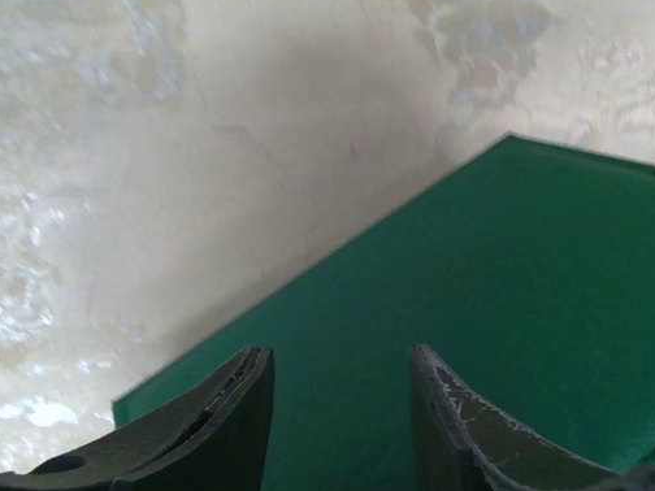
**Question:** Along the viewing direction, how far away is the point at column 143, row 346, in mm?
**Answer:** The point at column 143, row 346 appears at a camera distance of 307 mm.

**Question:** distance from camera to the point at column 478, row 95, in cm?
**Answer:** The z-distance from the camera to the point at column 478, row 95 is 34.2 cm.

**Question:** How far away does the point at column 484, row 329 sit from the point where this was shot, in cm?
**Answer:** Seen from the camera, the point at column 484, row 329 lies at a depth of 20.3 cm.

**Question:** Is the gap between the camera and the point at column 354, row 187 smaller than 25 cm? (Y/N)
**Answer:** N

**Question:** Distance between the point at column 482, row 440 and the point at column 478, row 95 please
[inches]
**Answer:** Measured in 3D, the distance from the point at column 482, row 440 to the point at column 478, row 95 is 11.7 in.

